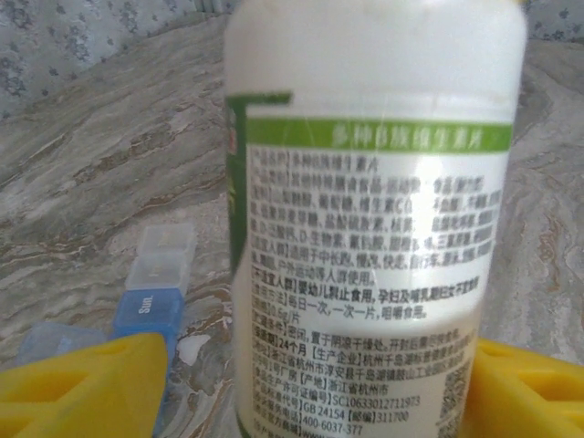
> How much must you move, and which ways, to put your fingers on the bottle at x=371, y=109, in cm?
right by 0.8 centimetres, up by 6.5 centimetres, back by 2.4 centimetres
